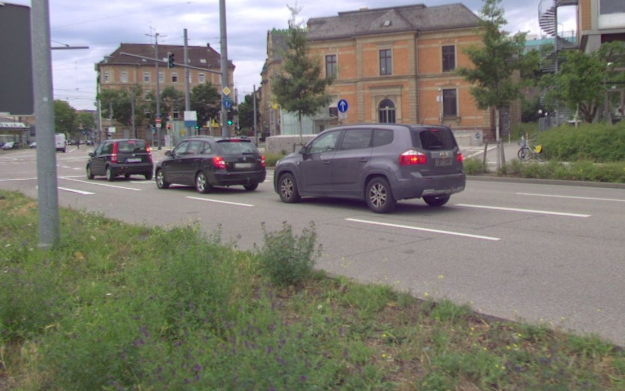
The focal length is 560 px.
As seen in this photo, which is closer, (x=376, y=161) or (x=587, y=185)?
(x=376, y=161)

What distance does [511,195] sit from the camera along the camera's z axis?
13817 mm

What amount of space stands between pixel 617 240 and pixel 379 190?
4088 millimetres

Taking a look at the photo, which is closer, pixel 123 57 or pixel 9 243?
pixel 9 243

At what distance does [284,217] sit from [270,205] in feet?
6.93

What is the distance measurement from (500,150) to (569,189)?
299cm

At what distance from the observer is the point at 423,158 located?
31.6 feet

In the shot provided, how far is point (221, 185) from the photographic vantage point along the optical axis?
14.5 metres

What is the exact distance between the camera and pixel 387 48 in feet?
175

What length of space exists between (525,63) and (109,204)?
12902 mm

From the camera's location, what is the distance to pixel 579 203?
11.9 meters

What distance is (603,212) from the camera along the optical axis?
10.1 m

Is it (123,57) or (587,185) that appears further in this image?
(123,57)

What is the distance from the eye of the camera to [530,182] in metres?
16.5

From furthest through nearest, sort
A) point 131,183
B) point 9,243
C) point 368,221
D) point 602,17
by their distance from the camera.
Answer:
1. point 602,17
2. point 131,183
3. point 368,221
4. point 9,243

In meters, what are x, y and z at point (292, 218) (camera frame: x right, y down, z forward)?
(-0.34, 0.39, 10.30)

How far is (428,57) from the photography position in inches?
2069

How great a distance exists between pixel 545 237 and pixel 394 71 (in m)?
47.7

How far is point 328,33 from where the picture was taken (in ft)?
190

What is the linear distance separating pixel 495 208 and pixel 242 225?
16.7 ft

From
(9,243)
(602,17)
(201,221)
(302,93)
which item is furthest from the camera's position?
(602,17)

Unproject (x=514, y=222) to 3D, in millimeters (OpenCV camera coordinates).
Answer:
(3355, 441, 9092)

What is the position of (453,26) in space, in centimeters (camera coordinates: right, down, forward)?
(1340, -1558, 5141)
